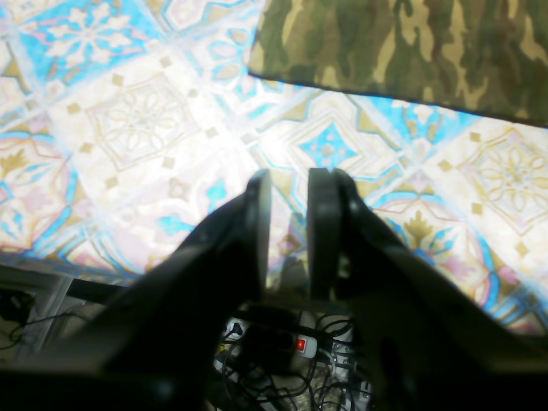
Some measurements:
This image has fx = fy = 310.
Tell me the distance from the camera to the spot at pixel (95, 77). 0.227 m
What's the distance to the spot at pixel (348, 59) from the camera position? 0.224 m
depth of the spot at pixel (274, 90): 0.219 m
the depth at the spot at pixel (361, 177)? 0.192 m
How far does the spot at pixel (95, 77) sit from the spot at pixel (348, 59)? 0.179 m
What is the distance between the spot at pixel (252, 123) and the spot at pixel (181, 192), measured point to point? 0.064 m
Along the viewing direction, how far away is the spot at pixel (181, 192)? 0.194 m
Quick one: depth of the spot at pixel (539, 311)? 0.161 m
